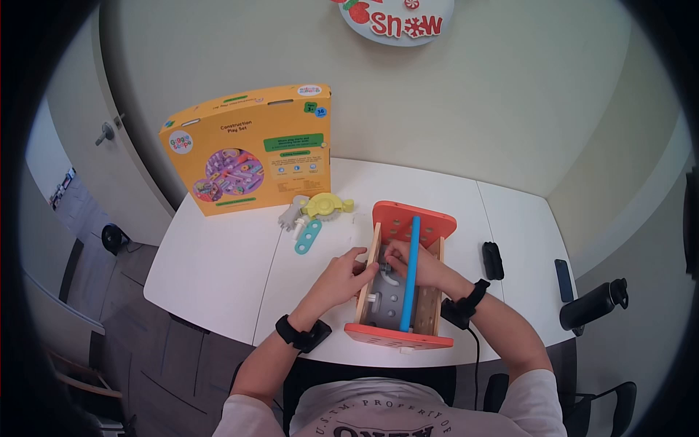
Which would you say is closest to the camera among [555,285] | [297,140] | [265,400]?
[265,400]

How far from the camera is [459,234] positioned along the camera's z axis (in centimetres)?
60.4

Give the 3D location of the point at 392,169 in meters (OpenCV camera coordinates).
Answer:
(0.098, -0.160, 0.656)

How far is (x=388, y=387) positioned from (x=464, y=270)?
35.1 cm

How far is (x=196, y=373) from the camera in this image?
77.8 cm

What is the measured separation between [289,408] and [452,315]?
0.508m

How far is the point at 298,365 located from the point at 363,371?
0.577 feet

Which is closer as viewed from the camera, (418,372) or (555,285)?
(418,372)

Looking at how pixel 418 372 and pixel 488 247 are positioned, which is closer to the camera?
pixel 418 372

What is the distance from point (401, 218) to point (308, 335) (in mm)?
284

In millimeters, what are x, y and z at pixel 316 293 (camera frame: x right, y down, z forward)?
(-72, 115, 348)

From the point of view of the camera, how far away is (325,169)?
0.540 meters

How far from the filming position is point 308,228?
56.8 cm

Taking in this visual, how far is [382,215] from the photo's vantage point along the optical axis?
18.04 inches

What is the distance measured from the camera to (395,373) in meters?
0.455

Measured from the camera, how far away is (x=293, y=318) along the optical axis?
1.080 ft

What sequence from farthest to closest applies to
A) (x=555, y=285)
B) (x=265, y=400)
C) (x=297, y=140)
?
1. (x=555, y=285)
2. (x=297, y=140)
3. (x=265, y=400)

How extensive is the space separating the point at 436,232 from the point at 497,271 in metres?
0.249

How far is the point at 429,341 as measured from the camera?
0.935 feet

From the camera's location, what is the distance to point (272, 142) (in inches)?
17.37

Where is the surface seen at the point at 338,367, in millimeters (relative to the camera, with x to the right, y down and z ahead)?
(-52, 346, 453)

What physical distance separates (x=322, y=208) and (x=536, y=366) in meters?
0.583
